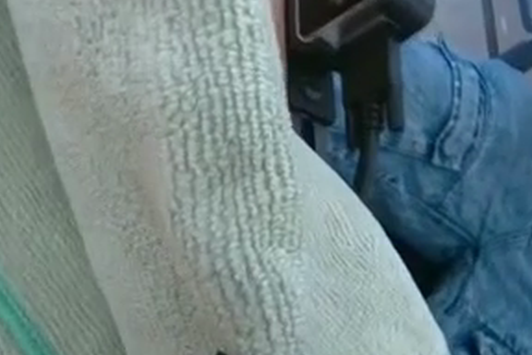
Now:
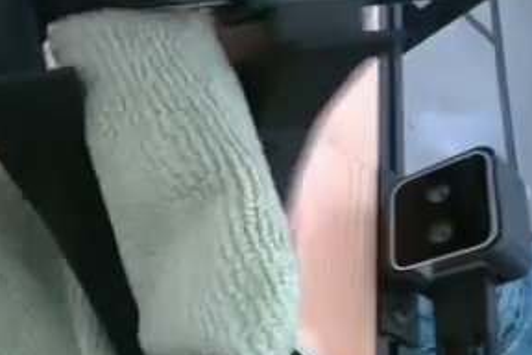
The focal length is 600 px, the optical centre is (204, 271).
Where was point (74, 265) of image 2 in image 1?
moved
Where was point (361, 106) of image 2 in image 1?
out of view
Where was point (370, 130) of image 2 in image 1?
out of view
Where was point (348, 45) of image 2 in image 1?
moved
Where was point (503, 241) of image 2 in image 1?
out of view
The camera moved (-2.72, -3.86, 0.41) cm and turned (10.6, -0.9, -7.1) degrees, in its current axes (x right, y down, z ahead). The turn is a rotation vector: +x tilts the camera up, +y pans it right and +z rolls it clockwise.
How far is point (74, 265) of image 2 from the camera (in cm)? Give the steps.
Same point in image 1: it moved, so can't triangulate
Depth ~ 12.3 cm
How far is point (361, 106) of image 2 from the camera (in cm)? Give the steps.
Same point in image 1: out of view, so can't triangulate
Depth ~ 27.7 cm
